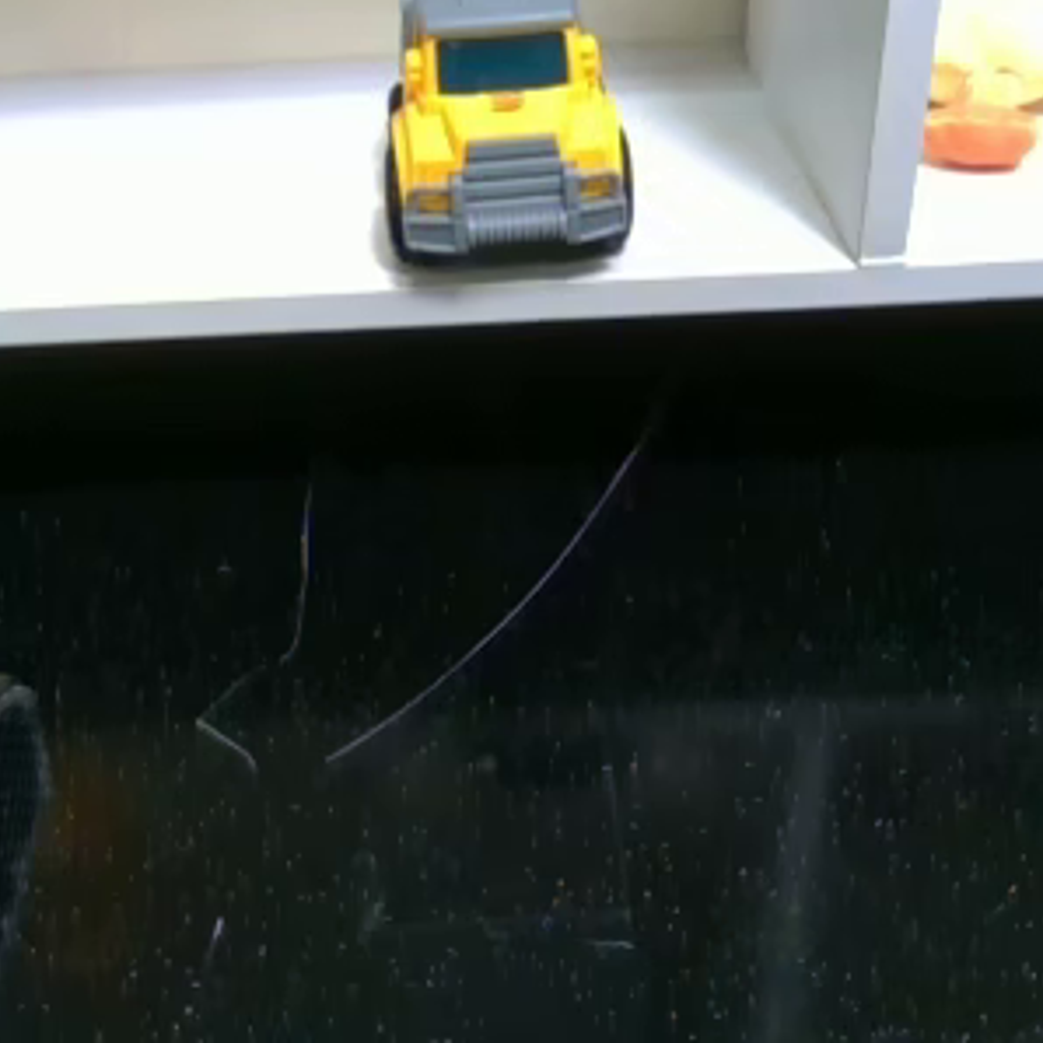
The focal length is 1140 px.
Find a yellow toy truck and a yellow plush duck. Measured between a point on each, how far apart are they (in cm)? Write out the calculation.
Yellow toy truck: pixel (512, 152), depth: about 27.1 cm
Yellow plush duck: pixel (1034, 29), depth: about 34.5 cm
Gap in the image plane: about 16.9 cm
Depth gap = 34.5 - 27.1 = 7.4 cm
Total distance = sqrt(gap in the image plane^2 + depth gap^2) = sqrt(16.9^2 + 7.4^2) = 18.4 cm
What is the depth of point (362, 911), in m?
0.253
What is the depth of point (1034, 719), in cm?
28.8
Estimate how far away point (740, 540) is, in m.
0.352
